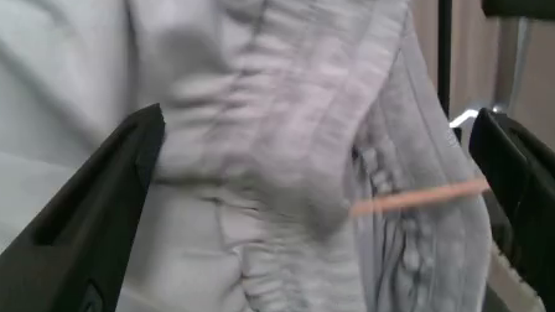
Is the distance from the camera to pixel (478, 48) greater than the distance to pixel (551, 35)?
yes

If I drew a straight line from pixel (478, 48) to pixel (551, 35), how long would it be?
approx. 0.37 meters

ok so pixel (540, 69) and pixel (501, 82), which one is further away from the camera in this shot
pixel (501, 82)

From where this photo was taken, how far away is pixel (507, 40)?
approx. 1.65 meters

Taking depth into account, what's the distance between pixel (507, 40) and pixel (540, 69)?
approx. 0.23 meters

